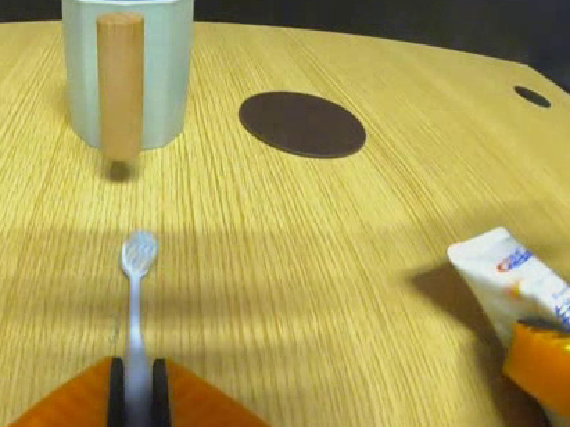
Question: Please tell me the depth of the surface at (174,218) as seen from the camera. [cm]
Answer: 23.8

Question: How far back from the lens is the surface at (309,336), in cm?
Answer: 20.3

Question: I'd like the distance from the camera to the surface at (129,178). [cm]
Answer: 25.3

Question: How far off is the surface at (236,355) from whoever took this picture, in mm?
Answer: 185

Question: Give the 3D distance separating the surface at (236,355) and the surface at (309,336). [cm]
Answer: 3.7

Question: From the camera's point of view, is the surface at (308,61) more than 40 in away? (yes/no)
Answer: no

